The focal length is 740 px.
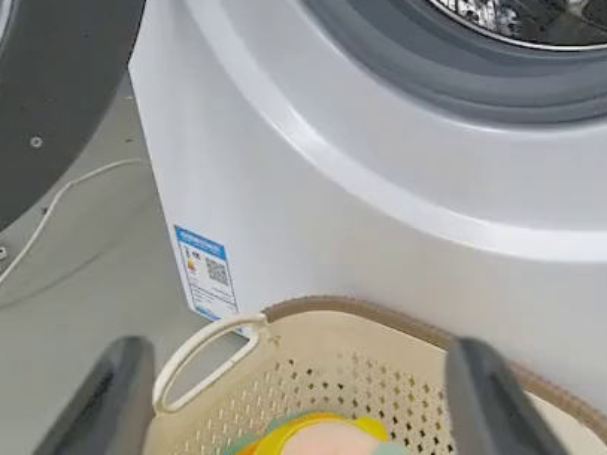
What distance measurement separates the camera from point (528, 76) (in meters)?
0.432

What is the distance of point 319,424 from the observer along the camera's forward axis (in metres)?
0.487

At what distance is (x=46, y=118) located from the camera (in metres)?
0.501

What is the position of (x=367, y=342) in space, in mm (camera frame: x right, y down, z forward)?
(49, 88, 564)

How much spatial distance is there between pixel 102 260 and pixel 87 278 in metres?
0.039

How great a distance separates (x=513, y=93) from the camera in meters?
0.433

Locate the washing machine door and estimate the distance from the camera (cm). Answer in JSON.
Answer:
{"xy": [73, 87], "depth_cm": 50.3}

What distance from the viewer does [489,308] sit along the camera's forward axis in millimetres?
493

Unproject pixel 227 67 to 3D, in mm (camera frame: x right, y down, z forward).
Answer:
(-56, -114, 547)

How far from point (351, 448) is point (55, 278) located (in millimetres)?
569

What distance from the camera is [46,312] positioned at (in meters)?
0.854

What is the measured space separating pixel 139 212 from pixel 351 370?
1.734ft

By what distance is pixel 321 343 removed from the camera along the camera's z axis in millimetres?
581

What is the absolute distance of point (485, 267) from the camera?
18.89 inches

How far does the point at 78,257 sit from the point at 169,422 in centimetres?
49.7

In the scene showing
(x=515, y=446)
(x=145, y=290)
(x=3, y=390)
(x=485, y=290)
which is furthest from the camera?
(x=145, y=290)

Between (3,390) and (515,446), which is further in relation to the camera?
(3,390)

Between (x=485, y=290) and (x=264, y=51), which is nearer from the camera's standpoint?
(x=485, y=290)
